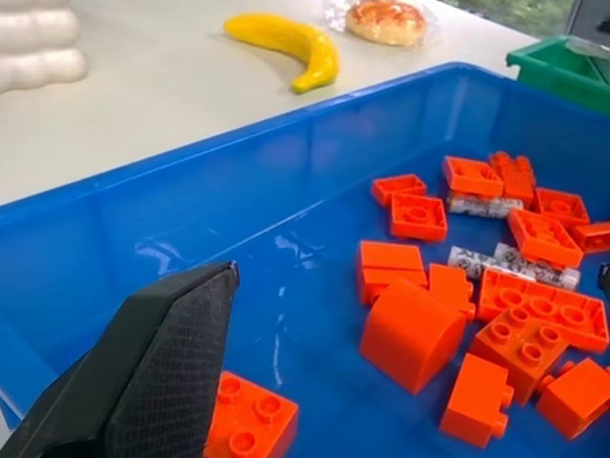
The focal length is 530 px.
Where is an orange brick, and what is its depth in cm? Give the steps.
Position in the image: (474, 419)
Opposite edges: (467, 442), (495, 363)
Apparent size = √((495 - 467)² + (442 - 363)²) = 84 px
Actual size ≈ 3.3 cm
Distance = focal length · actual size / apparent size = 530 · 3.3 / 84 = 20.8 cm
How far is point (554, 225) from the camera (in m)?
0.305
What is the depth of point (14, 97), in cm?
38.1
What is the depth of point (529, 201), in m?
0.338
